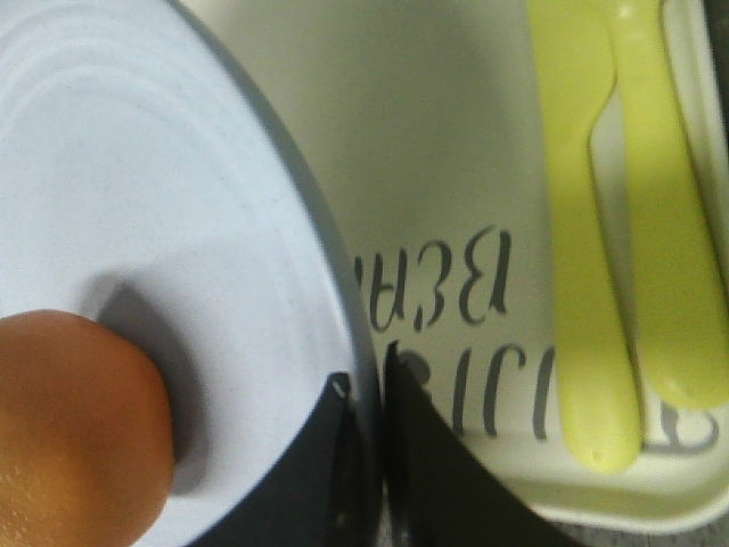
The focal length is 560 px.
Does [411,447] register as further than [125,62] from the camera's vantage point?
No

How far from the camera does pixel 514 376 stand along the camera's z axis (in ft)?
0.61

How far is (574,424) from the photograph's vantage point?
17.0 centimetres

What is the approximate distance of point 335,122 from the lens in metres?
0.23

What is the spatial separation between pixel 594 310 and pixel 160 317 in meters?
0.12

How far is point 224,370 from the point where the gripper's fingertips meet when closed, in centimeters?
5.0

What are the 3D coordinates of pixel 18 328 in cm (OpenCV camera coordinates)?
(-8.9, 1.8, 14.8)

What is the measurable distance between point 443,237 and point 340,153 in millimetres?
58

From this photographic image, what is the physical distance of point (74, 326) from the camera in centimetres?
15.5

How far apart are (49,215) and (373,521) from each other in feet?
0.46

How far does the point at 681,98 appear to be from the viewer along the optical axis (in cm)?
14.8

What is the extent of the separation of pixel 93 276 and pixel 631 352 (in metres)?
0.16

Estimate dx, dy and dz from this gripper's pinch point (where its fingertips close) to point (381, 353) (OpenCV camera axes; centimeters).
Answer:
(0.5, 0.4, 10.1)

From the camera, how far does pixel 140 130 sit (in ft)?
0.48

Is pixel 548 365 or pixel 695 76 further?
pixel 548 365

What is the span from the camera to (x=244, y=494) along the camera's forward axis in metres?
0.15

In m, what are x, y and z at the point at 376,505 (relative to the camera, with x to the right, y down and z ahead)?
(0.003, 0.043, 0.099)

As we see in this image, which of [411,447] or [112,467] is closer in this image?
[411,447]

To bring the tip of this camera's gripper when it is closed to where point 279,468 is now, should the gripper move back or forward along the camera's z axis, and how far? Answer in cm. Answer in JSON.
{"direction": "back", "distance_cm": 3.7}

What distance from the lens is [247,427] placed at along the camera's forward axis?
14.7 centimetres

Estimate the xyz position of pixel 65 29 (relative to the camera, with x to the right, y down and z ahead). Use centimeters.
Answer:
(-7.5, -5.8, 14.3)

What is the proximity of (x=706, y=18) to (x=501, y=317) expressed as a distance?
101 mm

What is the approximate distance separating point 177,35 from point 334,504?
99 mm

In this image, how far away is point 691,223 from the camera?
14.8cm

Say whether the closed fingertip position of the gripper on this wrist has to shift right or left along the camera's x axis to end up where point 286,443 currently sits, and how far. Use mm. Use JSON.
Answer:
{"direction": "left", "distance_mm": 21}

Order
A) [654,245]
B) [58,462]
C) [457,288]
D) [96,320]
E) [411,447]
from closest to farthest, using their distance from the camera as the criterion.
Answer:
[411,447]
[58,462]
[654,245]
[96,320]
[457,288]

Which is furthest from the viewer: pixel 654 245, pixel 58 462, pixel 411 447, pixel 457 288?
pixel 457 288
